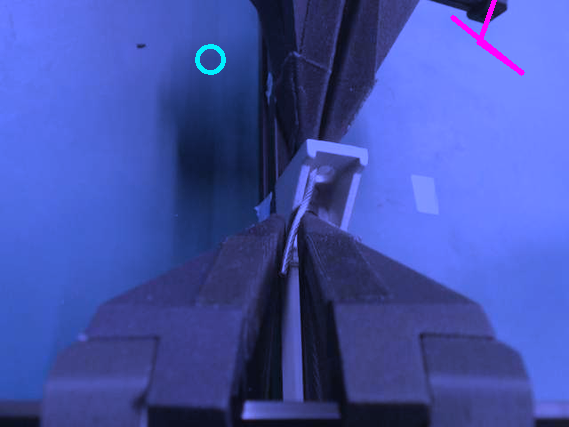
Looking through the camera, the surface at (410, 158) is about 10 in away.
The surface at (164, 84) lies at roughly 9 in from the camera.
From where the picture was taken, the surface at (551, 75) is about 12 in away.
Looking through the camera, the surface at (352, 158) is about 6 in away.
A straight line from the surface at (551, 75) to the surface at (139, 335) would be 12 in long.
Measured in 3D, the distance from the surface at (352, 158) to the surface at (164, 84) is 4 in.
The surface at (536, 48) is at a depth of 12 in.
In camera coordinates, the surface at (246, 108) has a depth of 9 in.
